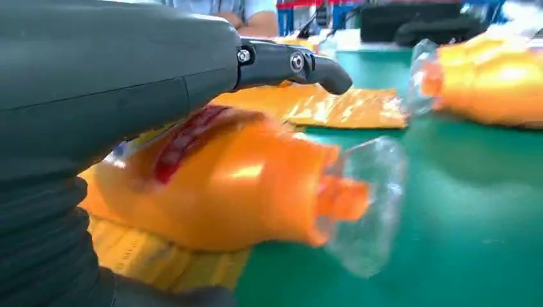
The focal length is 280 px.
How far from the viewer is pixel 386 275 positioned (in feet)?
0.47

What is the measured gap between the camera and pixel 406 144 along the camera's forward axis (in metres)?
0.26

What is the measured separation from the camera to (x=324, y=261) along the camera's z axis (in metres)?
0.15

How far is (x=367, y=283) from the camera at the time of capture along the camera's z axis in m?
0.14
